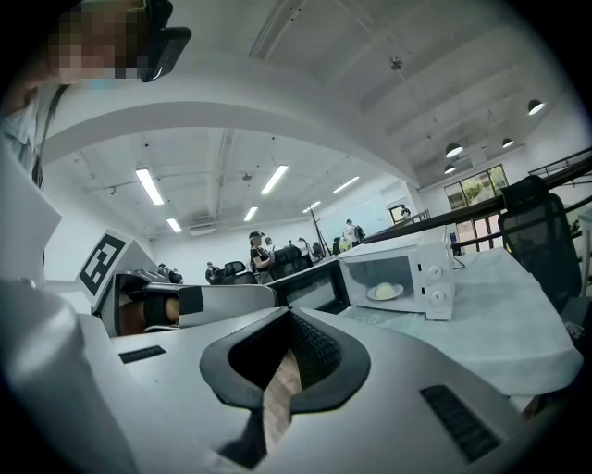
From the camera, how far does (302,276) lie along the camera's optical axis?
53.4 cm

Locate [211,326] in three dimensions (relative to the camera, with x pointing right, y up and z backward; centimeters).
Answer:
(-4.8, -5.1, -6.5)

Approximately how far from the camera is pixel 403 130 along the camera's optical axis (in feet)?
8.85

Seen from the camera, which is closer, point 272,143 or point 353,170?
point 272,143

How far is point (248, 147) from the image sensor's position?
2.74 metres

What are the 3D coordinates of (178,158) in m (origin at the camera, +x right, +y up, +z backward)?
(-2.364, 1.603, -2.112)

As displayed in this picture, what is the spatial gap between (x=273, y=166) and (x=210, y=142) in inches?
73.14

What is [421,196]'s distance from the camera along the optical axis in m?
4.30

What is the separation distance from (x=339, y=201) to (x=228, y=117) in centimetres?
544.1

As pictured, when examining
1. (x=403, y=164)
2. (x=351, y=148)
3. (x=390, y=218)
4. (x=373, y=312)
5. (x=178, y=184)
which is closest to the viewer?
(x=373, y=312)

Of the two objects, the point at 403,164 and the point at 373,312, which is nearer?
the point at 373,312

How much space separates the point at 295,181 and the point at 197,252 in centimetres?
443.4

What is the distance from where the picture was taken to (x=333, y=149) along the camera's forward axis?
156.7 centimetres

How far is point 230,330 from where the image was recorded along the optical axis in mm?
64

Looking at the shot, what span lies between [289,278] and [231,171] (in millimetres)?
3708

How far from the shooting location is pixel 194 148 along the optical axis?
209.8 centimetres

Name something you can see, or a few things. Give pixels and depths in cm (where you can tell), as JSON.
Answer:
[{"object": "pale cloth", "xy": [504, 311]}, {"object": "white microwave", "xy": [397, 273], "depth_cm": 63.0}, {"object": "black office chair", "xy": [536, 231]}]

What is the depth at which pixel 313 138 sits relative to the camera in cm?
130.4
